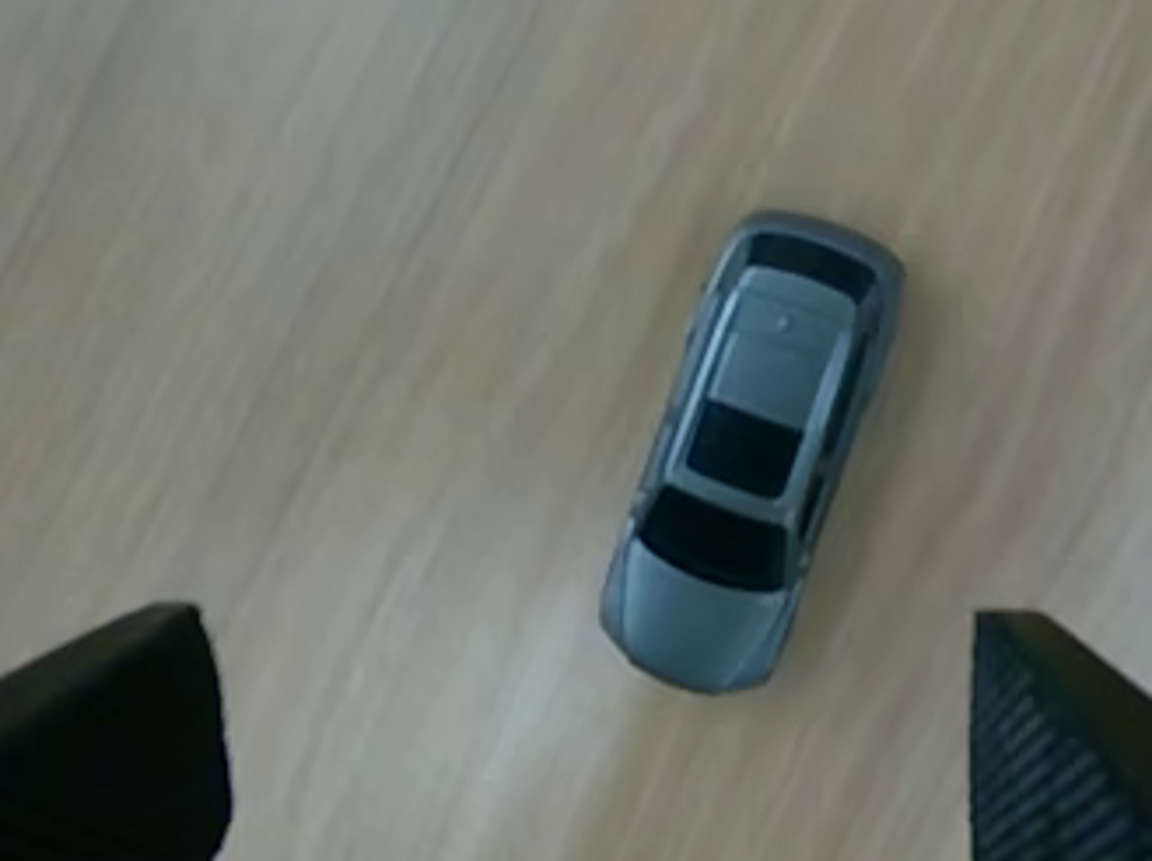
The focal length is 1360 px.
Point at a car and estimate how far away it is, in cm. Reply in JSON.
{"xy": [758, 453], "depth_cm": 18.1}
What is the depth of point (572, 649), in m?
0.20
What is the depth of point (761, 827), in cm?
20.4
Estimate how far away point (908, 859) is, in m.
0.20
